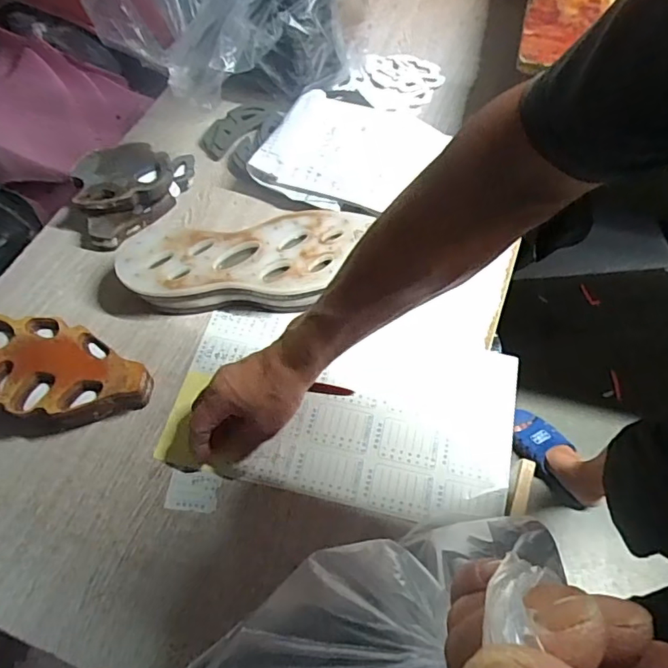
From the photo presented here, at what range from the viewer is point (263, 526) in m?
0.501

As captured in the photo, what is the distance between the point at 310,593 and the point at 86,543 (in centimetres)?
27.0

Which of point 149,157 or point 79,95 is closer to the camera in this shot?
point 149,157

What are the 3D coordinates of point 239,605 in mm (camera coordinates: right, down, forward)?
(-83, 240, 469)

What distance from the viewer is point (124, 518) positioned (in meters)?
0.503

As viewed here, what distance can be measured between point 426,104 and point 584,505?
947 millimetres

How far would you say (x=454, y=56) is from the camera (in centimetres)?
87.4

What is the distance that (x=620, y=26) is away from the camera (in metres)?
0.246

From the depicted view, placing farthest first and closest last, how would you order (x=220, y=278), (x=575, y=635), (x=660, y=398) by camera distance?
(x=660, y=398) → (x=220, y=278) → (x=575, y=635)

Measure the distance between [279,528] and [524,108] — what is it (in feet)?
1.320

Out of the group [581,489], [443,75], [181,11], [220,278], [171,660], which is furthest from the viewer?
[581,489]

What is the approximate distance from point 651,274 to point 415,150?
1.157m

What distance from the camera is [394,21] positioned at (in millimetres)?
926

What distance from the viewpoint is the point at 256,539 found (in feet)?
1.626

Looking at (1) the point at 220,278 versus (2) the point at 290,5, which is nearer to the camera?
(1) the point at 220,278

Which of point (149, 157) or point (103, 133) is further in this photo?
point (103, 133)

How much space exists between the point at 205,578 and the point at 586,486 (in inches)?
39.23

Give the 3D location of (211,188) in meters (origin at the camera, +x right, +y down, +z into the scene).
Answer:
(-0.168, -0.200, 0.729)

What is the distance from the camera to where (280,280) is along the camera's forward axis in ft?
1.926

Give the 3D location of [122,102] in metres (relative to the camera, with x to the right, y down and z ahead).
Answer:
(-0.685, -0.751, 1.721)

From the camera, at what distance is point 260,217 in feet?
2.313

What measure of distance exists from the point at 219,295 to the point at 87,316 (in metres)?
0.163

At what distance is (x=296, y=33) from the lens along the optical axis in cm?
71.2
